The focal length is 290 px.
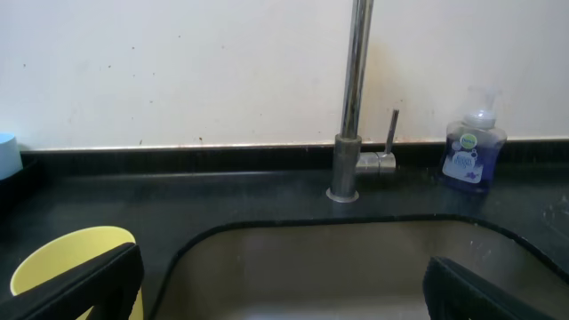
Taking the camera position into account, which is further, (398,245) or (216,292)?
(398,245)

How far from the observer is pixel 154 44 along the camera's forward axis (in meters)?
0.439

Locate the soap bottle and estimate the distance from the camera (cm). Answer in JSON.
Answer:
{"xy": [475, 152], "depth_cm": 44.8}

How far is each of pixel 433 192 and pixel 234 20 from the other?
0.408 metres

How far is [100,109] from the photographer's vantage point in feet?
1.549

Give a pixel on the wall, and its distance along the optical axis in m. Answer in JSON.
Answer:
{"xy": [178, 61], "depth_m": 0.452}

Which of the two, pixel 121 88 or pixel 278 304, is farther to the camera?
pixel 121 88

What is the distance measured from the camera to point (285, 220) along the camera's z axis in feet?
1.309

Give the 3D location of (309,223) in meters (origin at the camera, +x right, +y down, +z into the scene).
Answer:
(0.037, 0.084, 0.402)

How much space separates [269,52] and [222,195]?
23.6 centimetres

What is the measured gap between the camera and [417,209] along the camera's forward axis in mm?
421

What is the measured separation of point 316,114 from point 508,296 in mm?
449

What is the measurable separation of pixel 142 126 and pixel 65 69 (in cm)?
13.6

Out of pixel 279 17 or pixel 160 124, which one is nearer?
pixel 279 17

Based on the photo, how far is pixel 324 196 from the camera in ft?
1.492

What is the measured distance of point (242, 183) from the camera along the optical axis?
1.614 feet

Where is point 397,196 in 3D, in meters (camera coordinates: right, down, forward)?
(0.179, 0.053, 0.452)

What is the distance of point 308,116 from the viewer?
504mm

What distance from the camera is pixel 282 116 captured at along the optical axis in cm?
50.1

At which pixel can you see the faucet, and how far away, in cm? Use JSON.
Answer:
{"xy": [357, 89], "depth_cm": 38.3}
